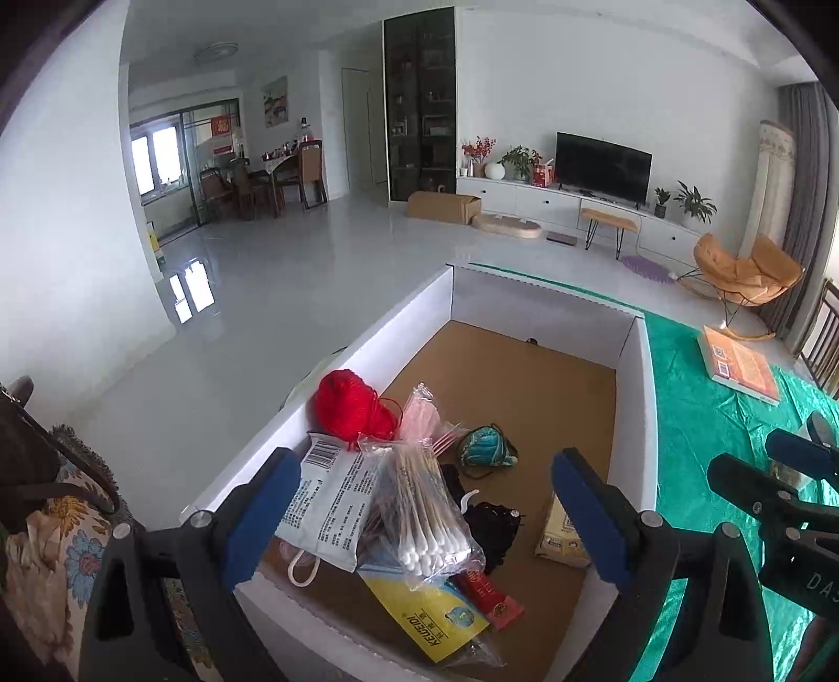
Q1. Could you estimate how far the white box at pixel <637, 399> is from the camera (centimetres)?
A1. 29.3 centimetres.

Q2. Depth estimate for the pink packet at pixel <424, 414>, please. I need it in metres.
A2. 0.338 metres.

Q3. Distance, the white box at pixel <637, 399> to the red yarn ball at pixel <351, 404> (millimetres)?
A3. 295 millimetres.

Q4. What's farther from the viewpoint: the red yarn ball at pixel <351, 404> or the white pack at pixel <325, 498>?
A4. The red yarn ball.

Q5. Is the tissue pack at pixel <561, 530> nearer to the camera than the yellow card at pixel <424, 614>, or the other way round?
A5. The yellow card.

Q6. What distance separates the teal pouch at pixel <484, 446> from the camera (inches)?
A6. 12.6 inches.

